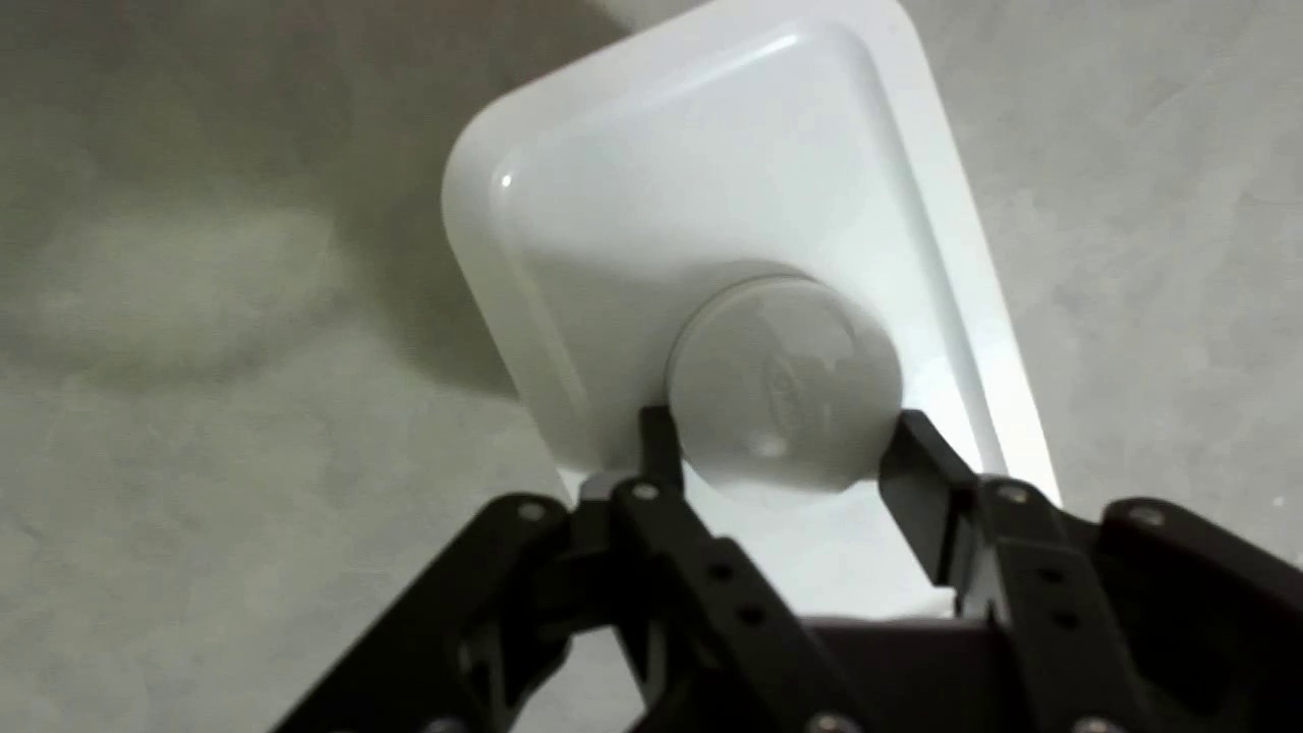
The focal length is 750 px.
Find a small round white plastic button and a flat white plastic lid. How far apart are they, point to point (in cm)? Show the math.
Small round white plastic button: pixel (785, 377), depth ≈ 15.9 cm
Flat white plastic lid: pixel (701, 183), depth ≈ 15.3 cm
Difference in the image plane ≈ 4.4 cm
Depth difference = 15.9 − 15.3 = 0.6 cm
Straight-line distance = √(difference in the image plane² + depth difference²) = √(4.4² + 0.6²) = 4.4 cm
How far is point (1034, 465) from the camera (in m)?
0.182
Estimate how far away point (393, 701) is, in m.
0.080
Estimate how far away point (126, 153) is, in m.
0.289
